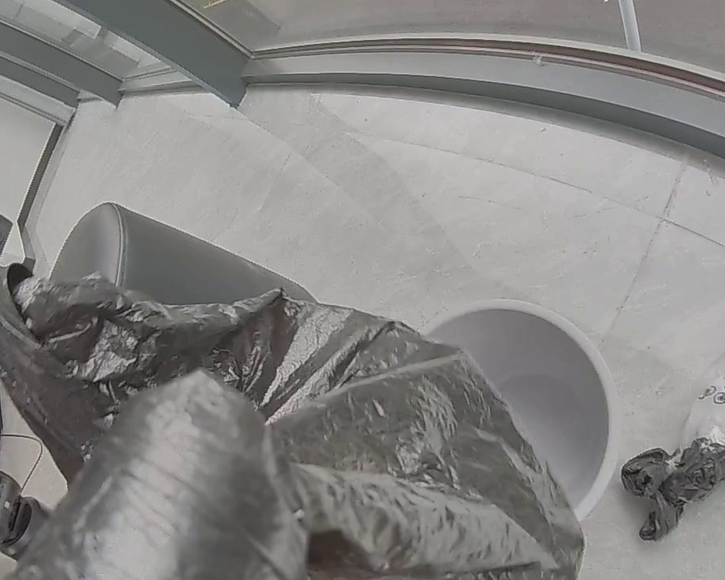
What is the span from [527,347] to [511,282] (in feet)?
0.795

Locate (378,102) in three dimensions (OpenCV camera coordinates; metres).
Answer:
(0.047, -0.406, 0.891)

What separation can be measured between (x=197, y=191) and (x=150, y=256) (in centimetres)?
86.5

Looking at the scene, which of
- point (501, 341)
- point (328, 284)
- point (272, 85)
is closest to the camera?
point (501, 341)

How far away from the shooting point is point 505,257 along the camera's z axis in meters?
0.653

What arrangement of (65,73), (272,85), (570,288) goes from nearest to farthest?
(570,288)
(272,85)
(65,73)

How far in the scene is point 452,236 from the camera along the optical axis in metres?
0.713

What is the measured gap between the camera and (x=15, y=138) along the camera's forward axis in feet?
8.616

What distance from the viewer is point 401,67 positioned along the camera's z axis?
2.687 ft

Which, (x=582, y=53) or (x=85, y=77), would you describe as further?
(x=85, y=77)

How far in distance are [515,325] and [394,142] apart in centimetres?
55.2

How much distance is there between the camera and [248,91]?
47.72 inches

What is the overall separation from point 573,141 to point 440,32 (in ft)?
1.084

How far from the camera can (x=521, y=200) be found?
2.180 ft

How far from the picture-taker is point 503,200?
67.9 centimetres

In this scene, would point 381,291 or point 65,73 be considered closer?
point 381,291

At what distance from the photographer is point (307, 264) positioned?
2.878 feet

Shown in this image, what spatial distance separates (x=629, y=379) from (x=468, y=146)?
0.456 m

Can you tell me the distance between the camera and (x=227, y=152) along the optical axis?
1182 mm

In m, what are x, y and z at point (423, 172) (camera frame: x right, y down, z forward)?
(0.116, -0.216, 0.779)

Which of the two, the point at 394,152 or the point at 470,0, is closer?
the point at 470,0

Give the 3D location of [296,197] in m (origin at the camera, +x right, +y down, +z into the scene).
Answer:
(-0.145, -0.215, 0.951)

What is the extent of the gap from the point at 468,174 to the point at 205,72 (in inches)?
34.04
